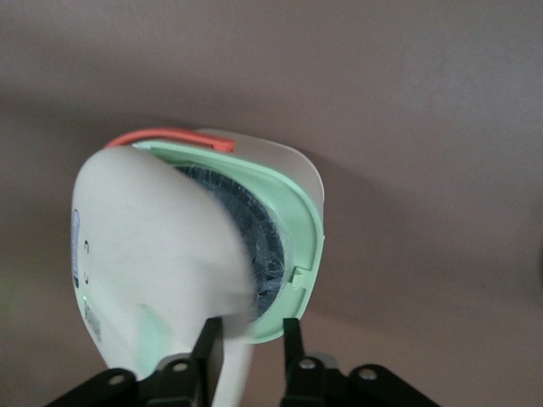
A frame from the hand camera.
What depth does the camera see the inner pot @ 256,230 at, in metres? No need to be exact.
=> Around 0.24 m
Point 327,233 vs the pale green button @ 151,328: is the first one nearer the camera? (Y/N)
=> N
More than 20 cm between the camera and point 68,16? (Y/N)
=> Y
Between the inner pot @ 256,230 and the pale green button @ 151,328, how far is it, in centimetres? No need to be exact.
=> Around 9 cm
